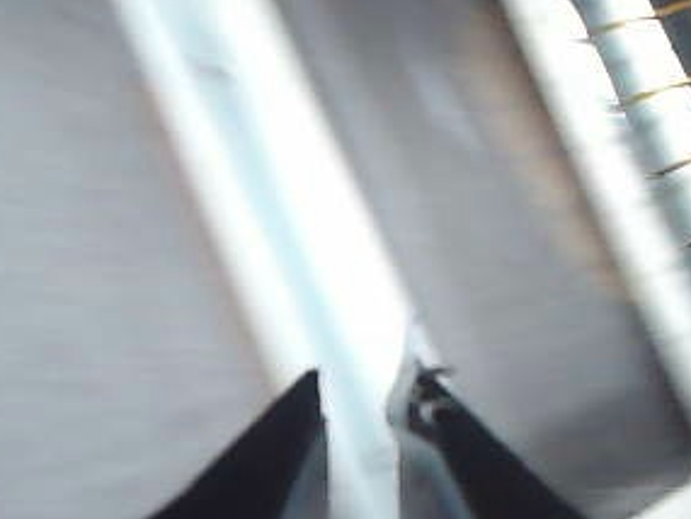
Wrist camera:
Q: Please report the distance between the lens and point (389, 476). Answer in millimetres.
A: 357 millimetres
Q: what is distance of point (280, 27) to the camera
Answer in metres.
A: 0.378 metres
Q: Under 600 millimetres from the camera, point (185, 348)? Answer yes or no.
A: yes
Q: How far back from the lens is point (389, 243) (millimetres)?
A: 376 millimetres
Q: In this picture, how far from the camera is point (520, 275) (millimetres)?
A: 394 millimetres
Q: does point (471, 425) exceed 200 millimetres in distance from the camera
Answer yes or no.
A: no
